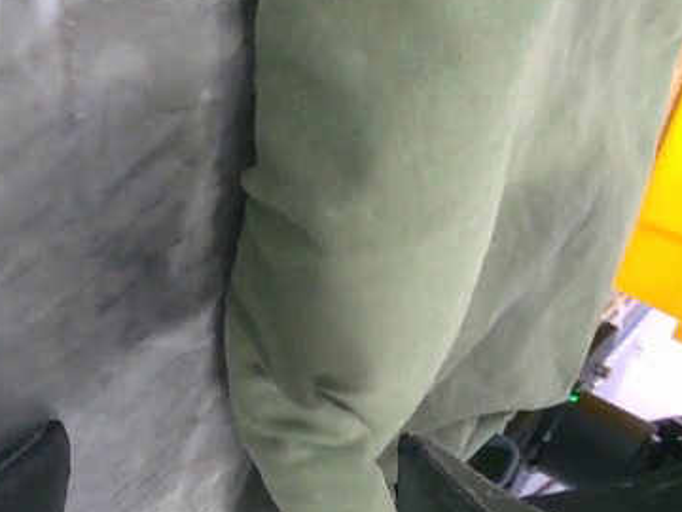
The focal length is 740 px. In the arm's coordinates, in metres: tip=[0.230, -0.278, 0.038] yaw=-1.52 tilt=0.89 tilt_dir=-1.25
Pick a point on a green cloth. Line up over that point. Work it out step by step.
Green cloth: at (465, 54)
Where the gripper would land: (134, 384)
Error right in the picture ≈ 0.048 m
Error up in the picture ≈ 0.069 m
Picture right, in the arm's axes = (cos(yaw), sin(yaw)) = (cos(-1.52), sin(-1.52)) = (0.051, -0.999)
Picture up, in the arm's axes = (-sin(yaw), cos(yaw)) = (0.999, 0.051)
Move = error right × picture right + error up × picture up = 0.048 × (0.051, -0.999) + 0.069 × (0.999, 0.051) = (0.071, -0.044) m
New position = tip + move = (0.230, -0.278) + (0.071, -0.044) = (0.301, -0.322) m
Distance to move = √(0.071² + (-0.044)²) = 0.084 m
Lined up already (within 0.02 m)? 0.084 ≥ 0.02, so no
